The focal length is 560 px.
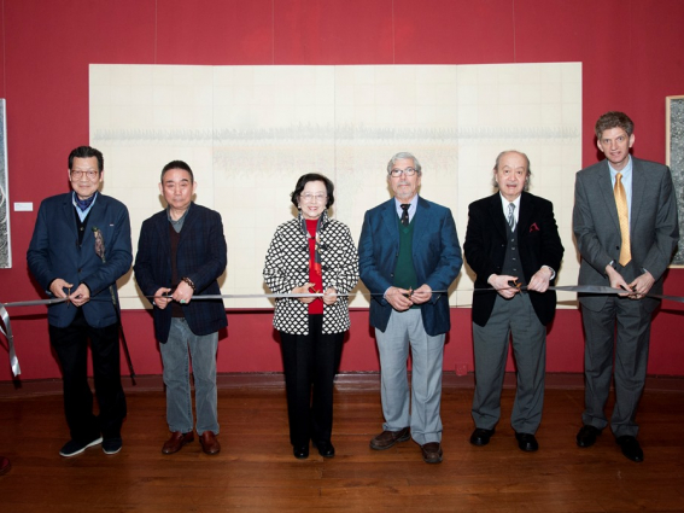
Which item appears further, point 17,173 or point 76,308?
point 17,173

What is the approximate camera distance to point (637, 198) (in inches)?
138

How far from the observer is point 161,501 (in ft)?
9.53

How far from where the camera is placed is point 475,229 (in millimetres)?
3600

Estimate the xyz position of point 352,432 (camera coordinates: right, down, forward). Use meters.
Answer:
(0.07, 1.20, 3.86)

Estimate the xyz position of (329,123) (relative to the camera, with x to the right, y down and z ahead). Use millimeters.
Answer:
(-105, -1146, 4870)

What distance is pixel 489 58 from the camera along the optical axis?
490 centimetres

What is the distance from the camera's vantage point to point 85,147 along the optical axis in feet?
11.4

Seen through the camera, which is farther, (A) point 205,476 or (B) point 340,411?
(B) point 340,411

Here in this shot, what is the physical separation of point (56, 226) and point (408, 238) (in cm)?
217

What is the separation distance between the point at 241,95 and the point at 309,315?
240cm

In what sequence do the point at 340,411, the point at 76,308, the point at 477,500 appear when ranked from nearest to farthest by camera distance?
the point at 477,500
the point at 76,308
the point at 340,411

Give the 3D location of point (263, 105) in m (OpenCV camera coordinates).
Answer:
(-0.67, -1.30, 4.85)

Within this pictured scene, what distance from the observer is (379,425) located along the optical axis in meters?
4.00

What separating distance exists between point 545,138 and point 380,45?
163 cm

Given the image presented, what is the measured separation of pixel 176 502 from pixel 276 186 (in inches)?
109

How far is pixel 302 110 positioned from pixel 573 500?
353cm

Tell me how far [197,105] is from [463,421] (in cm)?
335

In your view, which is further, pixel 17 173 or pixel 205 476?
pixel 17 173

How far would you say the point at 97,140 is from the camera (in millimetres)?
4789

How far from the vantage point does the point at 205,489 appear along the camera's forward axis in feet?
9.97

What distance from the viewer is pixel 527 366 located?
3554 millimetres

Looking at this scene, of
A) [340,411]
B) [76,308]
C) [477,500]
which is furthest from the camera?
[340,411]
